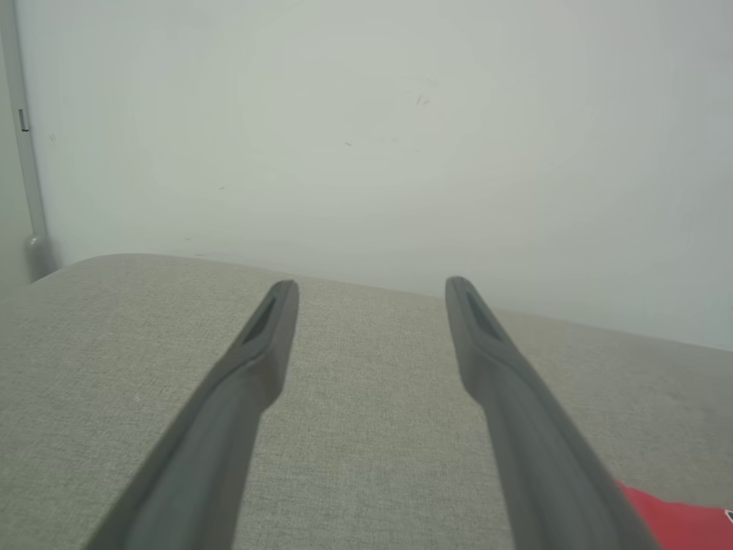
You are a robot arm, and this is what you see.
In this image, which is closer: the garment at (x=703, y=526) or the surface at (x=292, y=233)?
The garment at (x=703, y=526)

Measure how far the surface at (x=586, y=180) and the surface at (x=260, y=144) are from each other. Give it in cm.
56.5 centimetres

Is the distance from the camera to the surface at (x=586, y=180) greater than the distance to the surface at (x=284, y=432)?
Yes

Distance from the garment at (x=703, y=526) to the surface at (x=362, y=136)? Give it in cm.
60.4 centimetres

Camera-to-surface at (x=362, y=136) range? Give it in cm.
61.8 centimetres

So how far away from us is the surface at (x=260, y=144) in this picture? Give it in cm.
63.4 centimetres

